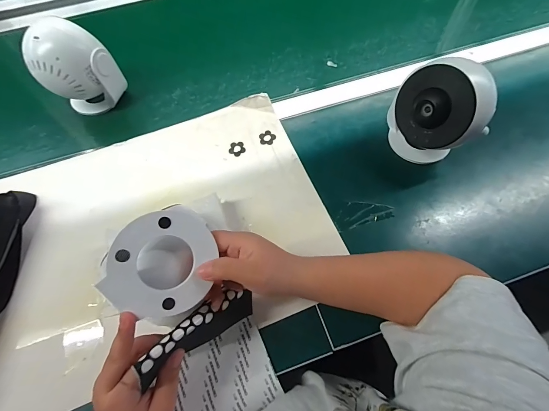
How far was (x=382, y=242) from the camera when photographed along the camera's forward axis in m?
0.389

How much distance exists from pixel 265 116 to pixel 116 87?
0.842 feet

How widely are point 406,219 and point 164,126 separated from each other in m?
0.409

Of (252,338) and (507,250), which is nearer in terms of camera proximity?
(252,338)

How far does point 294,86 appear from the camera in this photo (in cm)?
51.7

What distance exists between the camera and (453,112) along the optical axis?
0.362 metres

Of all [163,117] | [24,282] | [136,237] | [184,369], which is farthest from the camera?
[163,117]

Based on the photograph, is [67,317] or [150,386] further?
[67,317]

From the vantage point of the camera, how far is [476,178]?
1.413 ft

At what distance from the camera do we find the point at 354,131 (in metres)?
0.477

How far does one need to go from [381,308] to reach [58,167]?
49.9 cm

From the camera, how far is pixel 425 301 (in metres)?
0.286

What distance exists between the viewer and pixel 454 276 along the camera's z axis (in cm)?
28.4

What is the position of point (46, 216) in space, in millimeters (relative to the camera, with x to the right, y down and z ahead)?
(-327, 16, 414)

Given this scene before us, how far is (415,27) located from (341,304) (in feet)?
1.927

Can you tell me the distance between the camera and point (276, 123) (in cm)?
47.8

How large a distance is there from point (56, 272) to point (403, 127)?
0.524 meters

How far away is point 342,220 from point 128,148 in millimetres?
353

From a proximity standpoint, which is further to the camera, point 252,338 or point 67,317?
point 67,317

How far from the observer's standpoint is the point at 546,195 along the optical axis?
1.387ft

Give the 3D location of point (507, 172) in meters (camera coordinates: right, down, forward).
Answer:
(0.350, -0.049, 0.435)

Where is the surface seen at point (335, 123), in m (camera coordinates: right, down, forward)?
(0.102, -0.138, 0.484)

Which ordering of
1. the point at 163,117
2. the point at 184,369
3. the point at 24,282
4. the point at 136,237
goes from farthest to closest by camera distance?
the point at 163,117 → the point at 24,282 → the point at 184,369 → the point at 136,237
